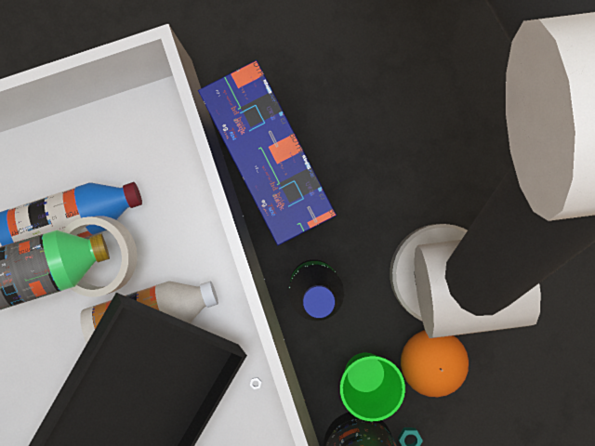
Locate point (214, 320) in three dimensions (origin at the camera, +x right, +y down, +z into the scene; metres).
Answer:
(-0.105, 0.123, 0.939)

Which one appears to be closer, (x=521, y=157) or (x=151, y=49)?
(x=521, y=157)

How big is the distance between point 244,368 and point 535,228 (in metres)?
0.561

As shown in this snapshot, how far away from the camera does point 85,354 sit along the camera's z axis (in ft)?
2.539

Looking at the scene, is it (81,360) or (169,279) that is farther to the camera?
(169,279)

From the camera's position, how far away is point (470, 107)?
94.3 cm

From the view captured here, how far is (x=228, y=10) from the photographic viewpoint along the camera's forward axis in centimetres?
94.3

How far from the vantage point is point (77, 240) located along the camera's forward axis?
0.822 meters

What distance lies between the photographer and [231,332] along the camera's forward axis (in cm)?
93.9

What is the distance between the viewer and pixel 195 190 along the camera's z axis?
0.940m

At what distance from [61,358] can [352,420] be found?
373mm

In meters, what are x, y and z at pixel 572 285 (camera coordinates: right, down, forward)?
(0.348, 0.079, 0.943)

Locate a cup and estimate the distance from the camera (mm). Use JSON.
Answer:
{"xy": [372, 387], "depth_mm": 938}

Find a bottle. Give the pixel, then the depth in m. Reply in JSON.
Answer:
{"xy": [315, 290], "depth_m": 0.712}

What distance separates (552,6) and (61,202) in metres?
0.665

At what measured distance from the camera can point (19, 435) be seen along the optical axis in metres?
0.939

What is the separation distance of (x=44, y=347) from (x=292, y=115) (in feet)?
1.407

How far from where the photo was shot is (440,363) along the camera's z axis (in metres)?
0.867

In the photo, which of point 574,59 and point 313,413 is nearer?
point 574,59
